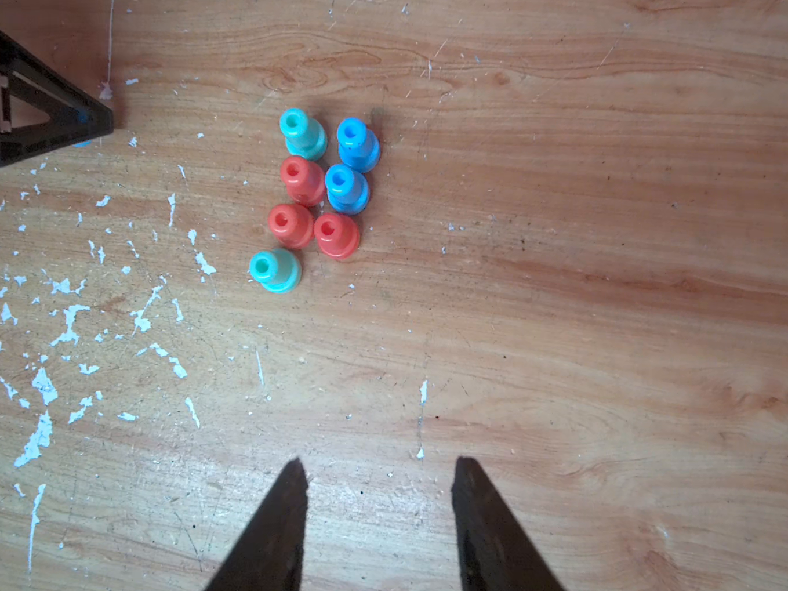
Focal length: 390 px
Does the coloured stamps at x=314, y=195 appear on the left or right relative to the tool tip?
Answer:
left
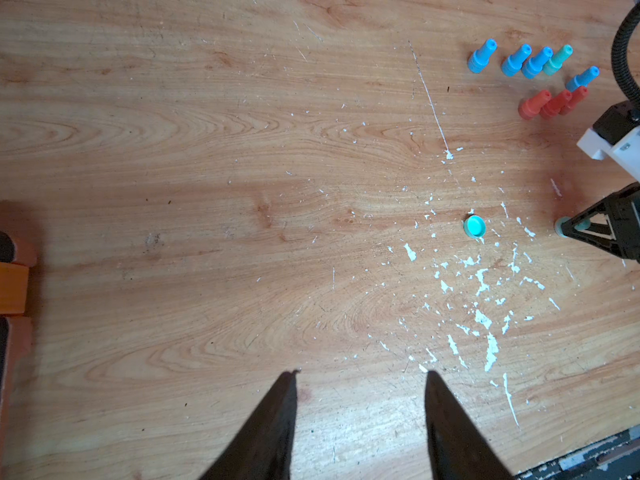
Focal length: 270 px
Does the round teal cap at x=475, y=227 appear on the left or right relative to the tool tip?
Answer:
right
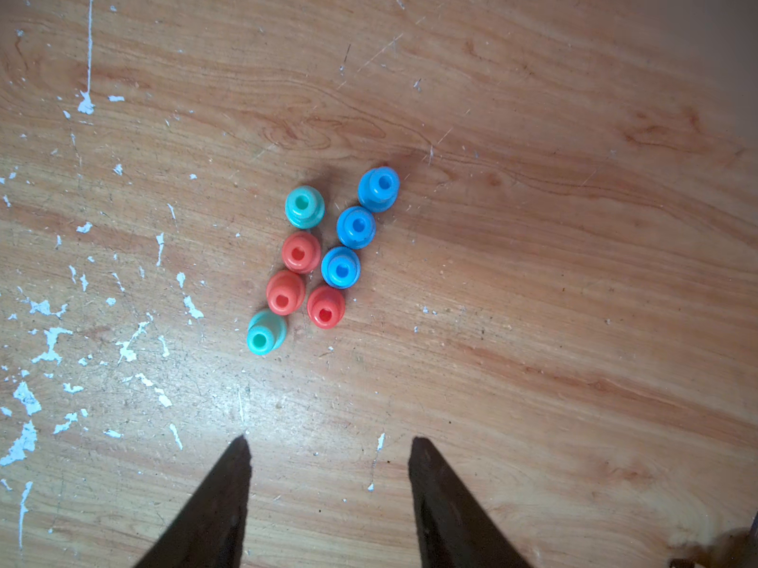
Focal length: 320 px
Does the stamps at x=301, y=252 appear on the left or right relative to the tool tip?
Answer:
left
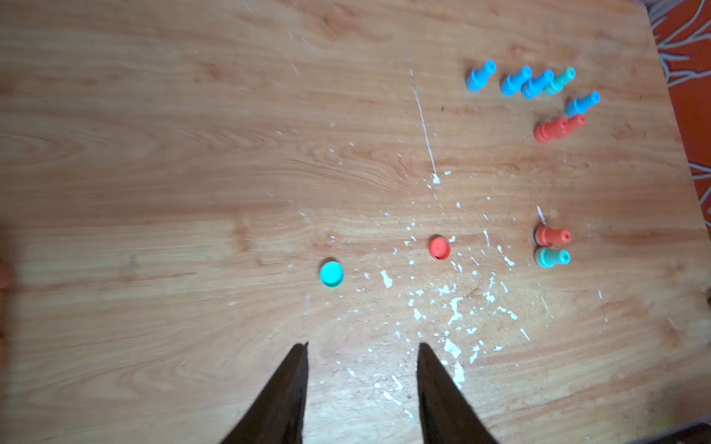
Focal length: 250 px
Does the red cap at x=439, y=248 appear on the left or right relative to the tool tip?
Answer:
right
